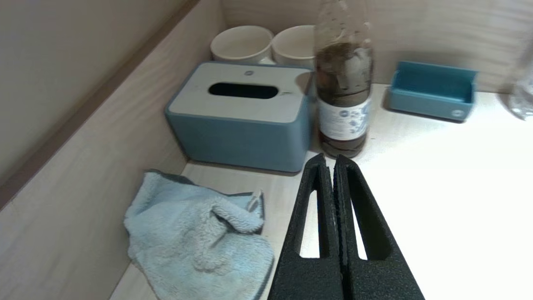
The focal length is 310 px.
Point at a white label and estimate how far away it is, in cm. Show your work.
Pixel: (342, 120)
Opposite edges: (319, 119), (368, 119)
Span in pixels = 368 - 319 = 49 px
Physical span ~ 5.7 cm
Depth = focal length * physical span / span in pixels = 310 * 5.7 / 49 = 36.1 cm
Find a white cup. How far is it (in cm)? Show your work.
Pixel: (240, 46)
Opposite edges: (211, 43), (271, 45)
Span in pixels = sqrt((271 - 211)**2 + (45 - 43)**2) = 60 px
Physical span ~ 8.4 cm
Depth = focal length * physical span / span in pixels = 310 * 8.4 / 60 = 43.4 cm
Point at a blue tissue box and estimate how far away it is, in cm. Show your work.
Pixel: (432, 88)
Opposite edges: (392, 82), (474, 98)
Span in pixels = sqrt((474 - 392)**2 + (98 - 82)**2) = 84 px
Physical span ~ 11.5 cm
Depth = focal length * physical span / span in pixels = 310 * 11.5 / 84 = 42.4 cm
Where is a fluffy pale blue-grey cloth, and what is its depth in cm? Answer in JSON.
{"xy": [200, 252], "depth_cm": 30.4}
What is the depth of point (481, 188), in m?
0.372
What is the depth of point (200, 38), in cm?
41.3
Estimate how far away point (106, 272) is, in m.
0.311
